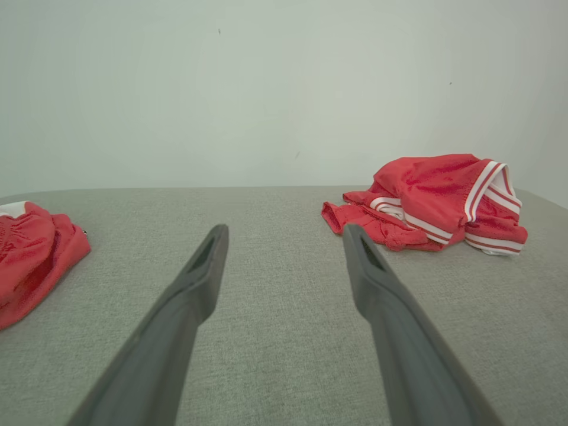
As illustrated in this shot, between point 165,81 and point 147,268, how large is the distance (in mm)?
463

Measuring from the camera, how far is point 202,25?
54.9 centimetres

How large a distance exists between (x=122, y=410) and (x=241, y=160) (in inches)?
26.06

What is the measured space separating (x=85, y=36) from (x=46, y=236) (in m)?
0.469

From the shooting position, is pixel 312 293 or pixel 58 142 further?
pixel 58 142

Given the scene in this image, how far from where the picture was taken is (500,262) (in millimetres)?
329

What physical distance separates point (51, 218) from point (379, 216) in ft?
1.192

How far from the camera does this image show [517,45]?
70.0 cm

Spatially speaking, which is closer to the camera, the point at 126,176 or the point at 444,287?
the point at 444,287

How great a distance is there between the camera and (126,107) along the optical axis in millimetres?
586

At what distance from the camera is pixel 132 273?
262 millimetres

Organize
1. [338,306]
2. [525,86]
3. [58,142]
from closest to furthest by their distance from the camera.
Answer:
[338,306]
[58,142]
[525,86]

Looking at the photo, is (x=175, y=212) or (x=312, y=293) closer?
(x=312, y=293)

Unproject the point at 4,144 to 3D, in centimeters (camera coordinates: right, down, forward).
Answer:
(-57.9, -14.2, 56.6)

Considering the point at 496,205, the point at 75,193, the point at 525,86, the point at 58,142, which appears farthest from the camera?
the point at 525,86

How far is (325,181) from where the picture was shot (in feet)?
2.506

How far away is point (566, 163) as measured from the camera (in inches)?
36.37

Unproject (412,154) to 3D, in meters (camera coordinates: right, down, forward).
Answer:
(0.351, -0.161, 0.783)

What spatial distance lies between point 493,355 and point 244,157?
58.4 centimetres

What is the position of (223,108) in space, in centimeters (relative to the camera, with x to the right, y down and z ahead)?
(-13.3, -23.0, 62.7)

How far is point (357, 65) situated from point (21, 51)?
67.7cm

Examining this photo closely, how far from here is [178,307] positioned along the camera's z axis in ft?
0.238

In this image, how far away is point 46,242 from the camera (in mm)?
246
